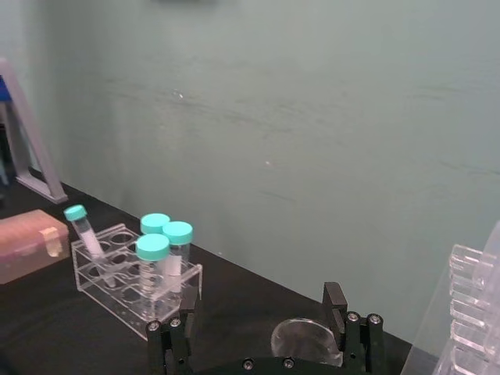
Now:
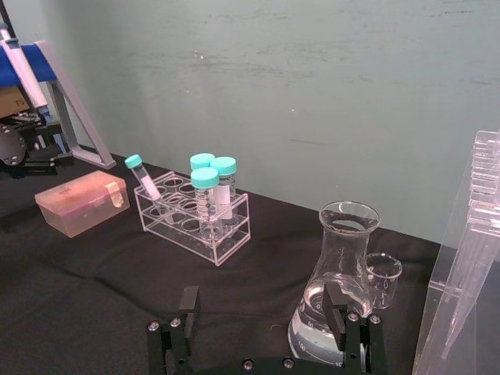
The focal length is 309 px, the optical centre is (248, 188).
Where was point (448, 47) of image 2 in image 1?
[422, 127]
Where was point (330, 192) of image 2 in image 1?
[296, 251]
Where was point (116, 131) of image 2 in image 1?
[82, 155]
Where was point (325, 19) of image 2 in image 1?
[307, 80]
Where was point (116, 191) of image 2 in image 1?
[53, 238]
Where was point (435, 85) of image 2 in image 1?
[408, 161]
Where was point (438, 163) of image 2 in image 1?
[406, 237]
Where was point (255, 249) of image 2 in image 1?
[204, 329]
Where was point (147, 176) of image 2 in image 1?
[90, 230]
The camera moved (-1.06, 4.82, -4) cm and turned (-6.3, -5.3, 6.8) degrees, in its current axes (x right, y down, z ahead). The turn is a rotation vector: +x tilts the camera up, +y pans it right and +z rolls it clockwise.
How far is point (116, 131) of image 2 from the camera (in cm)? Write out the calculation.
Same point in image 1: (82, 155)
Lens distortion: small
With the camera's turn undone = (82, 155) rotated by (6.3, 5.3, -6.8) degrees = (111, 140)
Shift in y = 140 - 131 = 9 px, too small to triangulate
Estimated depth ≈ 138.4 cm
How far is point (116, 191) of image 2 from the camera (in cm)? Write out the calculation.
Same point in image 1: (53, 238)
Lens distortion: small
With the camera's turn undone = (53, 238) rotated by (6.3, 5.3, -6.8) degrees = (98, 222)
Shift in y = 222 - 191 = 31 px
Pixels from centre = 222 - 188 = 34 px
Depth = (focal length · move down - pixels from centre · move ahead) / shift = (309 · 4.82 - 34 · (-4)) / 31 = (1489.38 - (-136)) / 31 = 1625.38 / 31 = 52.4 cm
